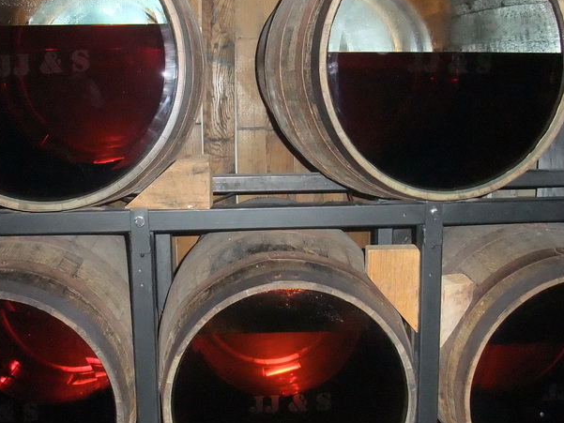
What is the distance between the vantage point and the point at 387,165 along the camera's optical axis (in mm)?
1451

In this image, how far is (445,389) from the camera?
169cm

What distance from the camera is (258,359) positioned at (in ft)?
5.27

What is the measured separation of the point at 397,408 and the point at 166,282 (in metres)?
1.01

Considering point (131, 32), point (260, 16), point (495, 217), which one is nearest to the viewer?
point (131, 32)

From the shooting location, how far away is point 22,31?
137 centimetres

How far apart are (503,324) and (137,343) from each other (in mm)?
1056

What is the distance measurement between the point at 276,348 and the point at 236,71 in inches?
65.6

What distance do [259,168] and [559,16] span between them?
1764 mm

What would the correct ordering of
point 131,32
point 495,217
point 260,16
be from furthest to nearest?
point 260,16 → point 495,217 → point 131,32

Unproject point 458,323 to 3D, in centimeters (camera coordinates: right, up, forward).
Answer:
(53, -33, 168)

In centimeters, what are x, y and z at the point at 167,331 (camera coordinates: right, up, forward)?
(-33, -35, 160)

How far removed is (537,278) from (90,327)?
1.20 metres

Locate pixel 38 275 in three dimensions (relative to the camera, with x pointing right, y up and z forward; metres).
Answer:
(-0.66, -0.17, 1.49)

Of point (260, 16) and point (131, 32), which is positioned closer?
point (131, 32)

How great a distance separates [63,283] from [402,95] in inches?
40.6

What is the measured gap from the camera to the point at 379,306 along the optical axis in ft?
4.84

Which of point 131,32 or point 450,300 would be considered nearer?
point 131,32

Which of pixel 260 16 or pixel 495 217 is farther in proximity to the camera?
pixel 260 16

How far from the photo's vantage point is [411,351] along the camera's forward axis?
1.60 metres

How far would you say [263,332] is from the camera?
1.54 m

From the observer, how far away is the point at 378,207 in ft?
5.20

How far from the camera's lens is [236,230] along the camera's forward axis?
170cm
